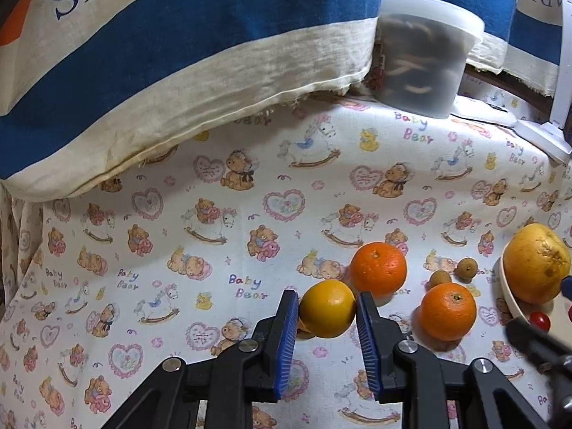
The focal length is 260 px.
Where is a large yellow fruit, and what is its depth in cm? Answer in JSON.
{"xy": [329, 304], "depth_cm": 11.1}
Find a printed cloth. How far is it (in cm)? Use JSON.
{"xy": [167, 261], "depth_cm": 21.9}
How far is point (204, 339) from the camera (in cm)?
17.1
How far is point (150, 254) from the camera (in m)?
0.215
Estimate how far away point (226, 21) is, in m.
0.099
